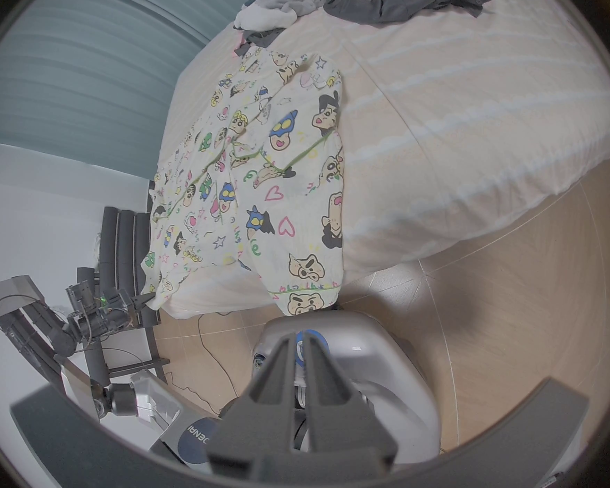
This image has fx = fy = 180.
ok so pixel [303, 261] and pixel [369, 164], which one is further away from the camera in this shot
Options: pixel [369, 164] | pixel [303, 261]
-> pixel [303, 261]
What's the depth of pixel [247, 305] in this frame?
Options: 63.1 cm | 15.5 cm | 31.3 cm
-> 31.3 cm
Quick one: pixel [138, 196] or pixel [198, 287], which is farther out from the camera?
Options: pixel [138, 196] | pixel [198, 287]
-> pixel [138, 196]
What's the distance between pixel [138, 196] and pixel [247, 305]?
Options: 668.6 cm | 225.0 cm | 465.1 cm | 323.5 cm
-> 225.0 cm
whats closer to the camera pixel [248, 98] or pixel [428, 197]
Options: pixel [428, 197] | pixel [248, 98]
-> pixel [428, 197]
What is the distance between pixel [303, 261] and pixel [198, 287], measured point to point?
Options: 43.1 cm | 22.4 cm
-> 22.4 cm
What's the 3D distance pixel [248, 98] to pixel [369, 164]?
Options: 28.4 cm | 20.0 cm
-> 28.4 cm
